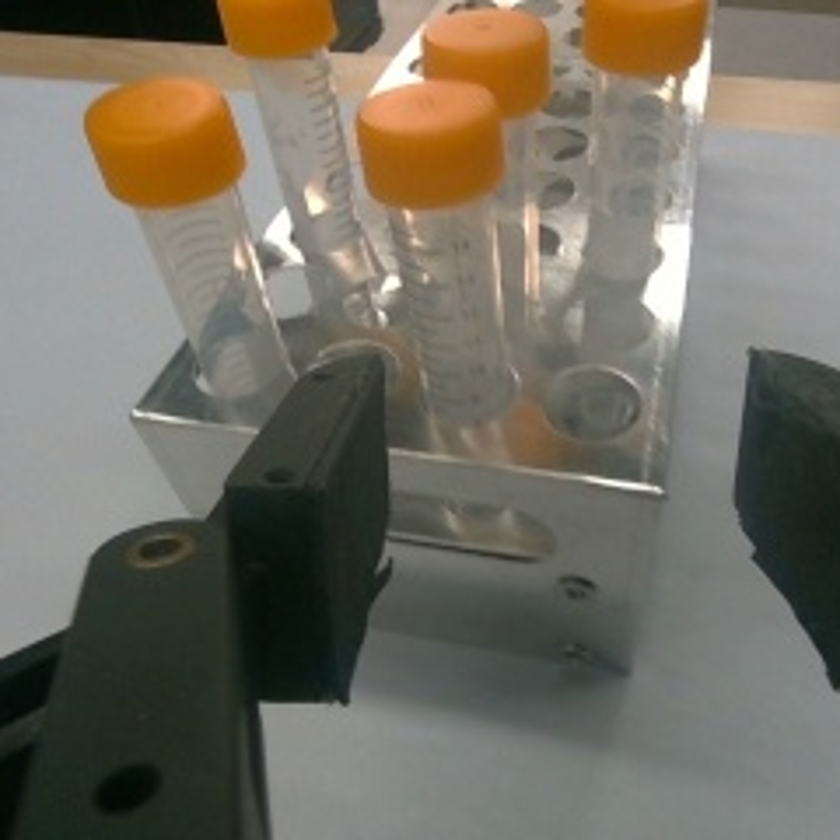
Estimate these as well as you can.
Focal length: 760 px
Sliding the orange cap at <159, 124> straight sideways in the image until it meets the orange-capped tube at <425, 124>, which direction would it travel: right or left?
right
If you cropped inward from the right edge of this photo, which would be cut off first, the orange cap at <159, 124> or the orange-capped tube at <425, 124>?
the orange-capped tube
